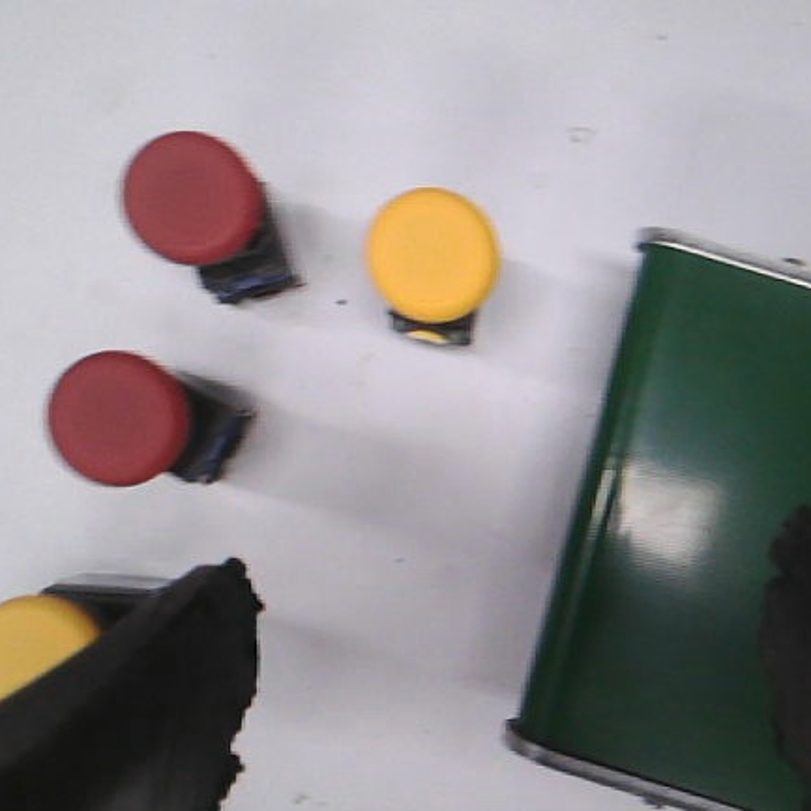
[INFO] width of the yellow button @ 433,244 (mm): 36
[INFO] breadth of the red button @ 191,195 (mm): 38
[INFO] distance camera to the yellow button @ 433,244 (mm): 260
